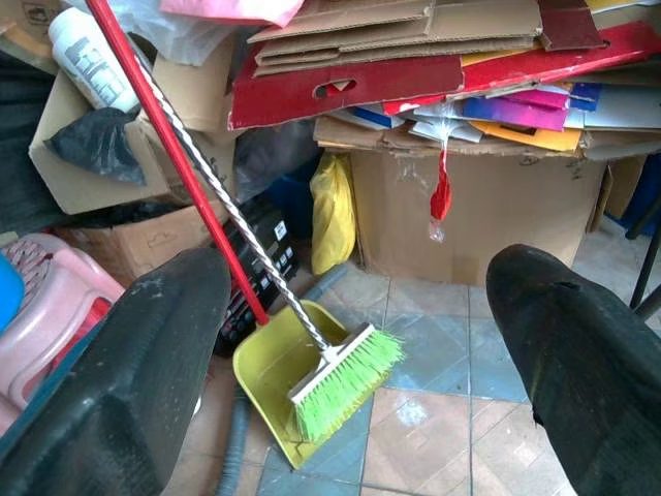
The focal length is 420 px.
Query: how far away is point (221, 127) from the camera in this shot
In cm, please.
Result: 68.7 cm
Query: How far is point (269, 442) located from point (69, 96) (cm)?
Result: 74.4 cm
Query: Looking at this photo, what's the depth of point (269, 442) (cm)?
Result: 81.5 cm
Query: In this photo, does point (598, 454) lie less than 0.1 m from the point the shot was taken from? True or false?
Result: True
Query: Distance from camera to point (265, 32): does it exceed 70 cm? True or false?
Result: False
